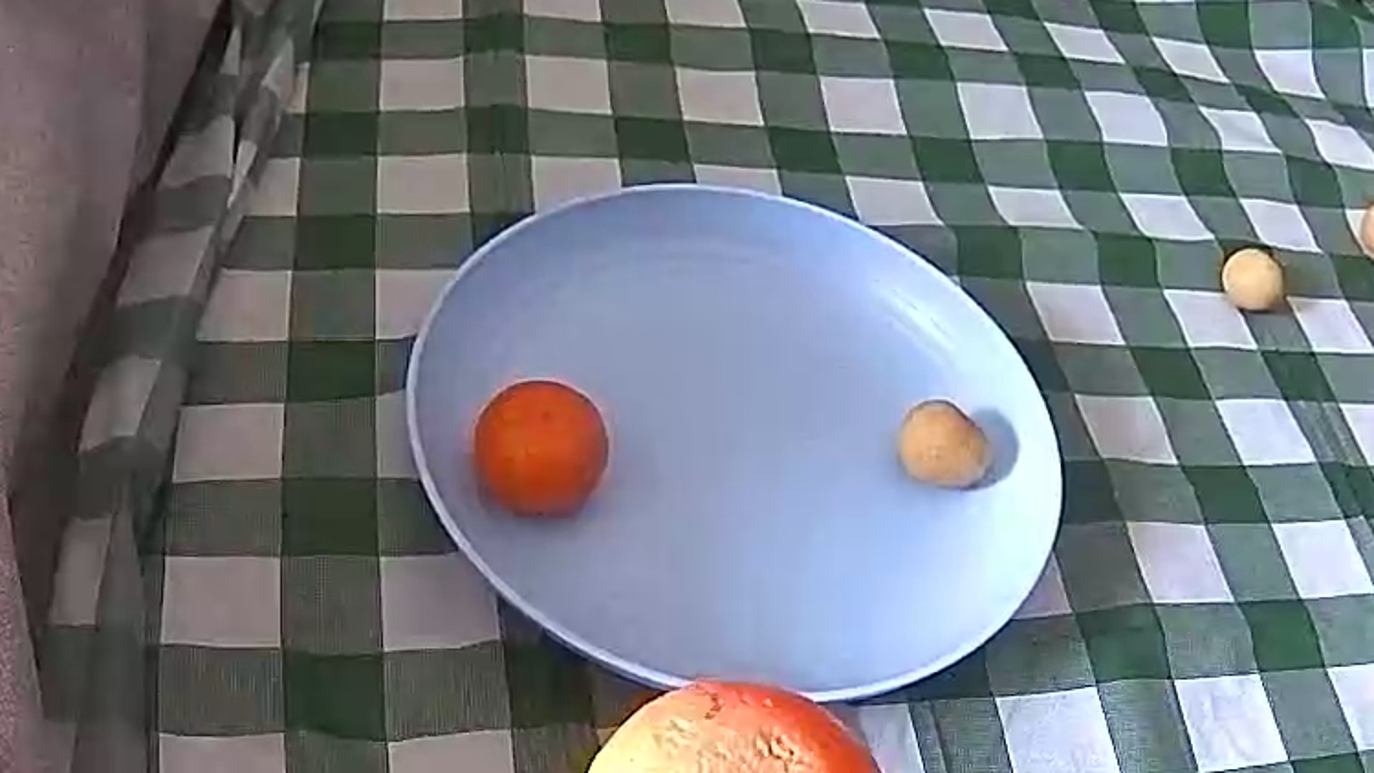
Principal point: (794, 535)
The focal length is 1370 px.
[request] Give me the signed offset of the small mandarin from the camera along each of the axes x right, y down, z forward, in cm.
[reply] -5.6, -1.7, 37.5
